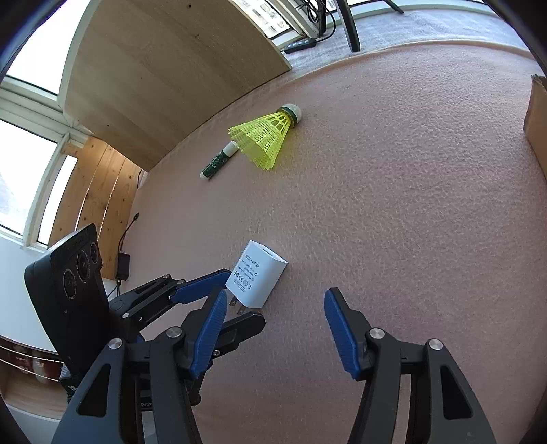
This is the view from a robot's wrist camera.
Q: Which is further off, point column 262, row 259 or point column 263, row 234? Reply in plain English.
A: Point column 263, row 234, by depth.
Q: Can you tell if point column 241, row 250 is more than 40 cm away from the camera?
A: No
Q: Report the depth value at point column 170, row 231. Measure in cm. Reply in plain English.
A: Roughly 33.5 cm.
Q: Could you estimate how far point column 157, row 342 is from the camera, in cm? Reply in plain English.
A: That's 6.6 cm.
